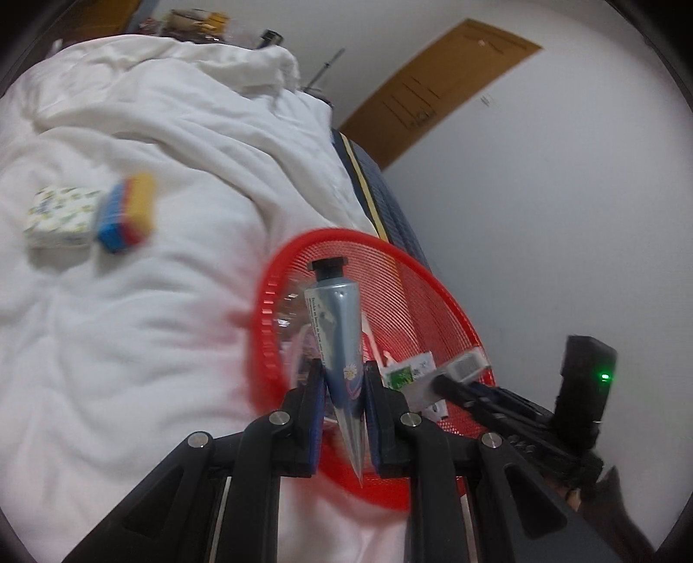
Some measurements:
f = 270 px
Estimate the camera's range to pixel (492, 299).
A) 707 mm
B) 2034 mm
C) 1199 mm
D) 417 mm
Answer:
C
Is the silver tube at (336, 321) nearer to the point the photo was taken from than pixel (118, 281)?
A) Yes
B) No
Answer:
A
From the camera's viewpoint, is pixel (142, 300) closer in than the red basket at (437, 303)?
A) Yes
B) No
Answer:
A
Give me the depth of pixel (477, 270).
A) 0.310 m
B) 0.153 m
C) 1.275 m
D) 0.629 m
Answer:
C
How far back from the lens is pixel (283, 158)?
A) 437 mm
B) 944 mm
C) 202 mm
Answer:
A
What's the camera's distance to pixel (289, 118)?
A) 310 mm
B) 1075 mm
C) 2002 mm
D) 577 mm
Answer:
D
